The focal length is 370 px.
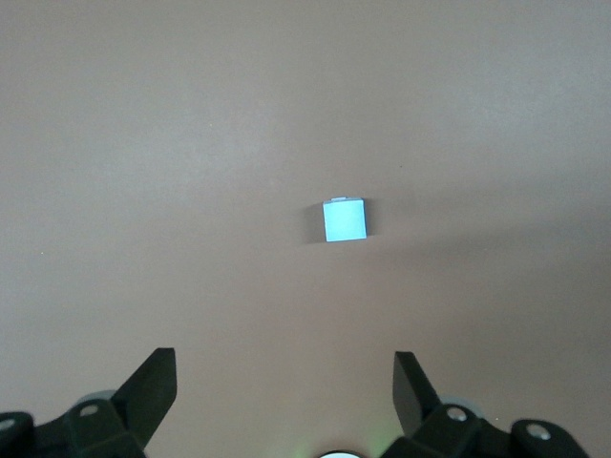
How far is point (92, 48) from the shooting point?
59.7 cm

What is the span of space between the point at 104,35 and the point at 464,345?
80.3 cm

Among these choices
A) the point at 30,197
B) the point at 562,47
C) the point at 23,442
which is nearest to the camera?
the point at 23,442

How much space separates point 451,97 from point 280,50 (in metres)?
0.284

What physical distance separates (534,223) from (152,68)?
68.3cm

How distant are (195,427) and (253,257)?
14.06 inches

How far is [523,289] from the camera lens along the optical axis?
63.6 centimetres

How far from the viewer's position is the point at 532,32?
56.8cm

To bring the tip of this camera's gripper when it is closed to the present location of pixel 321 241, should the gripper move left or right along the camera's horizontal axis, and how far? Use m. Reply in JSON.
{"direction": "right", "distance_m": 0.032}

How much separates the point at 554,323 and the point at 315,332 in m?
0.419

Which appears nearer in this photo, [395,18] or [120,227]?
[395,18]

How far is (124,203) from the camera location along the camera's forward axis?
63.7 centimetres

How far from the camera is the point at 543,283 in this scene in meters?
0.633

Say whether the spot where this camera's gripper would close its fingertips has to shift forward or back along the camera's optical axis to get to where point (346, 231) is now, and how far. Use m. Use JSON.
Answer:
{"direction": "forward", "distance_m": 0.406}

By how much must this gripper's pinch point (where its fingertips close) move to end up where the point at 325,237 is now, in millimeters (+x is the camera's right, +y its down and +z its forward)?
(39, -55, 471)

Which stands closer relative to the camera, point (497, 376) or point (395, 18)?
point (395, 18)

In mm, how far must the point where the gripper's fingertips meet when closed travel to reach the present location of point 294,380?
555

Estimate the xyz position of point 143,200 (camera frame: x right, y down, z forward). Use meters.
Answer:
(-0.284, -0.056, 0.635)

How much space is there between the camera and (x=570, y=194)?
1.990ft

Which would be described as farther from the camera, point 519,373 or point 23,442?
point 519,373

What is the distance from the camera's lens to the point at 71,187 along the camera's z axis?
2.085ft

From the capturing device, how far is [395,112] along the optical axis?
1.958 ft

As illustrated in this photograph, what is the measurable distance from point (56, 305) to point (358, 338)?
21.77 inches

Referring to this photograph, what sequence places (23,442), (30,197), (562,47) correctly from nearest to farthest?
(23,442) → (562,47) → (30,197)

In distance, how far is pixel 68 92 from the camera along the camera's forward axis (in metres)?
0.610

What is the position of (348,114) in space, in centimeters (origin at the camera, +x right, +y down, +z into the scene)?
(6.6, -19.4, 60.0)

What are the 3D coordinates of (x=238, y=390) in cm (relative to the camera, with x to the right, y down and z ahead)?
(-13.1, 29.3, 68.6)
